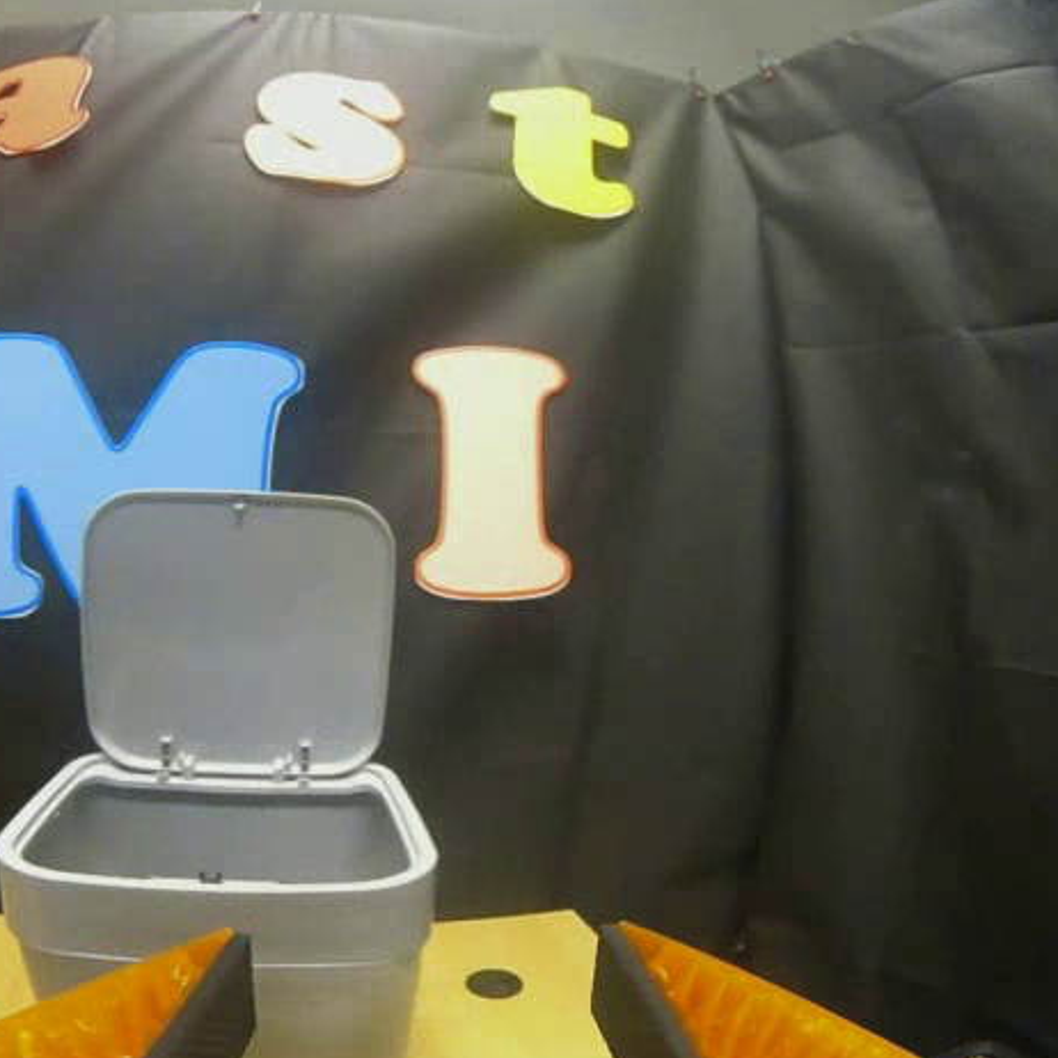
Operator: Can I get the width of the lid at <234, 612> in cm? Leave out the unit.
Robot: 19.8
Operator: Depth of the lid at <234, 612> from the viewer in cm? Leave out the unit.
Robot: 44.8
